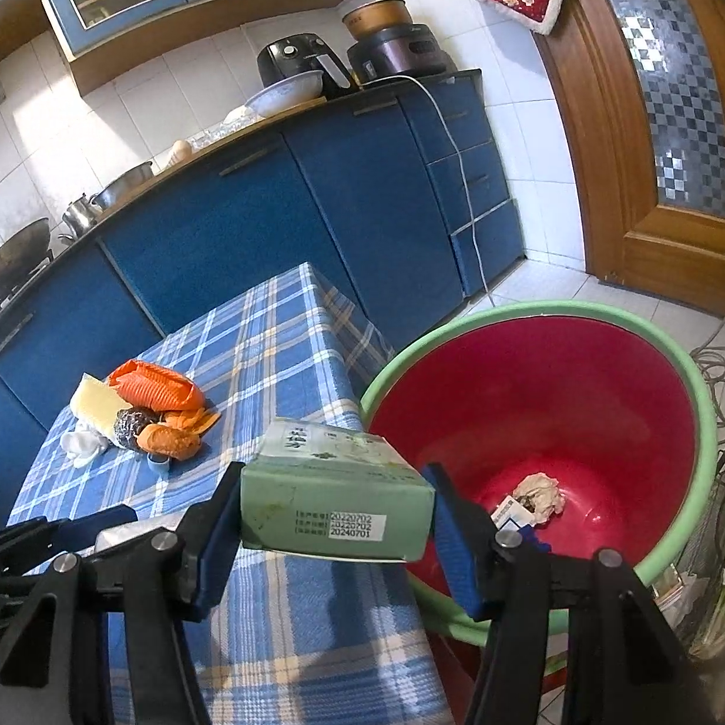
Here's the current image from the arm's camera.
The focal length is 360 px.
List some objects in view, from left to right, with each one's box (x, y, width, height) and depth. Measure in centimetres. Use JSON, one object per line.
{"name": "crumpled white tissue", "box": [60, 421, 51, 47], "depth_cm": 31.7}
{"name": "yellow sponge", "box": [69, 374, 63, 70], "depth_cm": 32.2}
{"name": "orange plastic wrapper", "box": [107, 360, 97, 52], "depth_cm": 27.5}
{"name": "white bowl", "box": [246, 70, 77, 48], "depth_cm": 64.8}
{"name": "red plastic tub", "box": [363, 302, 353, 280], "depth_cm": 26.1}
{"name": "crumpled white tissue", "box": [511, 472, 54, 53], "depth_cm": 34.2}

